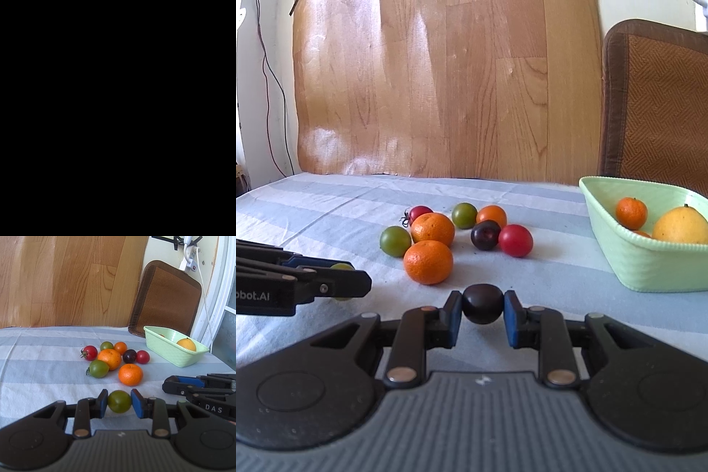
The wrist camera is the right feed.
For the green basket near (669, 269) versus the dark plum near (482, 303), the deeper object is the green basket.
In this image, the depth of the surface at (404, 342) is roughly 2.8 in.
Straight-line distance, the green basket near (669, 269) to the dark plum near (482, 303): 5.5 in.
The surface at (607, 306) is at a depth of 6.9 in.
The camera is separated from the surface at (464, 281) by 8.4 in.
Seen from the camera, the surface at (554, 112) lies further off than the surface at (568, 384) by about 13.7 in.
